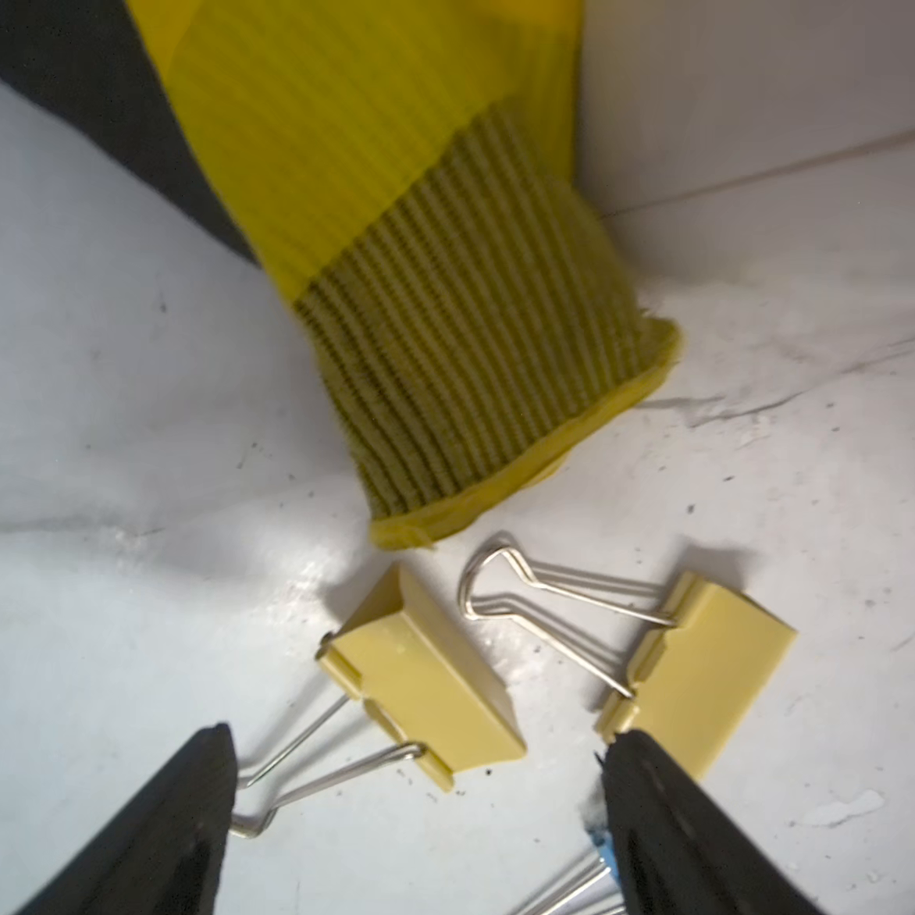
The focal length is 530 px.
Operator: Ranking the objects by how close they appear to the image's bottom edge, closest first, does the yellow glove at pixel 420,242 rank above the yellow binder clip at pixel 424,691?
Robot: No.
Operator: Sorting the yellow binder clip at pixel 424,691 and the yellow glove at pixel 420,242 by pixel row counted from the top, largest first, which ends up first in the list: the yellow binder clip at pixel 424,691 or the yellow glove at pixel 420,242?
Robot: The yellow binder clip.
